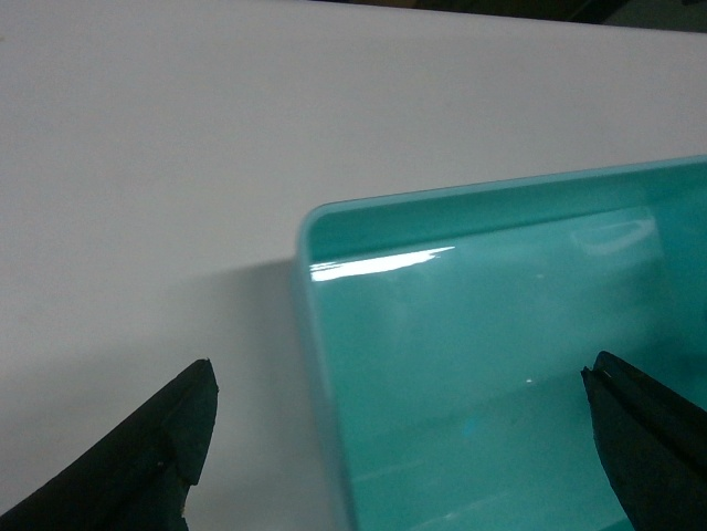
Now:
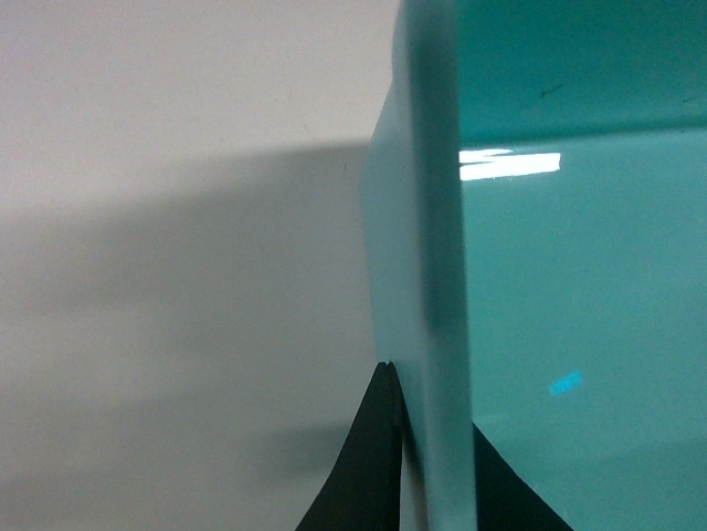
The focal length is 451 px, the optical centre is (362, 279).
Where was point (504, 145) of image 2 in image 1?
[379, 250]
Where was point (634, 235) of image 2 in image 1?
[452, 290]
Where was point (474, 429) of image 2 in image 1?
on the gripper
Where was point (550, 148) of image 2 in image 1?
[403, 250]
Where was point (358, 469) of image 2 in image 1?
on the gripper
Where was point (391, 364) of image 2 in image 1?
on the gripper
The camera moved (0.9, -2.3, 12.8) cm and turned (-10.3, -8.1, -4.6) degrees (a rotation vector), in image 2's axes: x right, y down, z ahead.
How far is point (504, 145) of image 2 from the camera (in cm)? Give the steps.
Same point in image 1: (379, 250)
Lens distortion: small
With the camera's turn undone = (379, 250) rotated by (10.3, 8.1, 4.6) degrees = (451, 170)
Disparity in x = 451 - 504 = -53 px
Pixels from centre = 451 - 362 = 89 px
Depth = (focal length × move right - pixels from centre × move ahead) / disparity = (451 × 0.9 - 89 × 12.8) / (-53) = (405.9 - 1139.2) / (-53) = -733.3 / (-53) = 13.8 cm
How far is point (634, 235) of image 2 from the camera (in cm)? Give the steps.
Same point in image 1: (452, 290)
Lens distortion: small
With the camera's turn undone = (452, 290) rotated by (10.3, 8.1, 4.6) degrees = (524, 217)
Disparity in x = 524 - 634 = -110 px
Pixels from centre = 524 - 362 = 162 px
Depth = (focal length × move right - pixels from centre × move ahead) / disparity = (451 × 0.9 - 162 × 12.8) / (-110) = (405.9 - 2073.6) / (-110) = -1667.7 / (-110) = 15.2 cm
